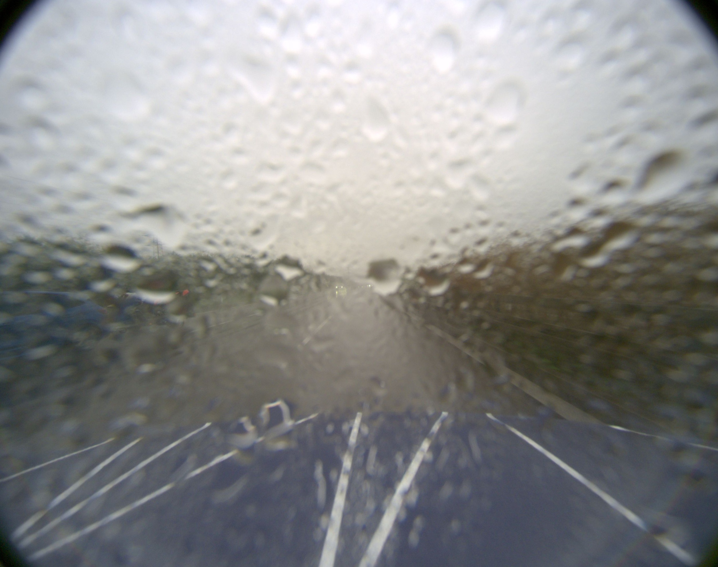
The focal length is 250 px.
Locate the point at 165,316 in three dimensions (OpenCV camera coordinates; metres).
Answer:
(-7.00, 1.08, 9.03)

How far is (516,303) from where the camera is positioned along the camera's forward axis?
5425 millimetres

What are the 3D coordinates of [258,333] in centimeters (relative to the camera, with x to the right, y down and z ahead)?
(-353, 163, 873)

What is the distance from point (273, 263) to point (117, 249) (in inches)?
1240

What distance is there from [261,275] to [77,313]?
41.6 metres

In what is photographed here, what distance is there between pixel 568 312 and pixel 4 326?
10.2 m

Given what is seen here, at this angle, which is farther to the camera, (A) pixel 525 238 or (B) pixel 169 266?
(B) pixel 169 266

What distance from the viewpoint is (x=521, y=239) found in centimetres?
602

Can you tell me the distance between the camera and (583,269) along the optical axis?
4197 millimetres

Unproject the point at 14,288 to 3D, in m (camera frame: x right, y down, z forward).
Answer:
(-18.06, 0.12, 13.16)

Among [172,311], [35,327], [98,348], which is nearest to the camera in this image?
[35,327]

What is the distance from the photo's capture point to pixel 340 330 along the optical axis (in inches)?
281

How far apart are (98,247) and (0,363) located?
2166cm

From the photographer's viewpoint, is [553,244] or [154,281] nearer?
[553,244]

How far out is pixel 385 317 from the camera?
10199 millimetres

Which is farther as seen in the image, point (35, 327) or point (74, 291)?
point (74, 291)

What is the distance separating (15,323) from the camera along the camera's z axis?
5139 mm

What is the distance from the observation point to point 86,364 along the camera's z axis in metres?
5.73

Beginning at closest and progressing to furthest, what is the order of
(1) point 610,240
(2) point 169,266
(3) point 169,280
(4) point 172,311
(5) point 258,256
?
(1) point 610,240
(4) point 172,311
(3) point 169,280
(2) point 169,266
(5) point 258,256

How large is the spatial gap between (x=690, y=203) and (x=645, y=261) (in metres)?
0.80

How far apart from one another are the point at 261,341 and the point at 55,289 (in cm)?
1755

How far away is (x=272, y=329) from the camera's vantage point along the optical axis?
31.2ft

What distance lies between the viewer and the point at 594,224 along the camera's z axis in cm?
398
